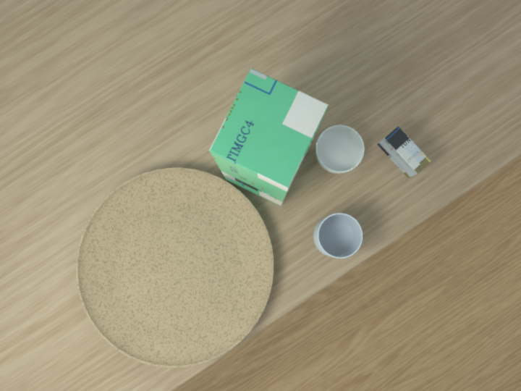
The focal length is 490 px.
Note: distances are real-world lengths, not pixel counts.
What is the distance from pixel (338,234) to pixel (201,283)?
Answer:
19.9 centimetres
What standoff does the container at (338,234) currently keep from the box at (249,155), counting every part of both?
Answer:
5.6 centimetres
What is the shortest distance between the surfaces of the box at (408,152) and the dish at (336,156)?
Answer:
2.4 centimetres
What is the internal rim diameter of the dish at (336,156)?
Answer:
6.2 centimetres
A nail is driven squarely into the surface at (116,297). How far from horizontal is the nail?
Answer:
72°
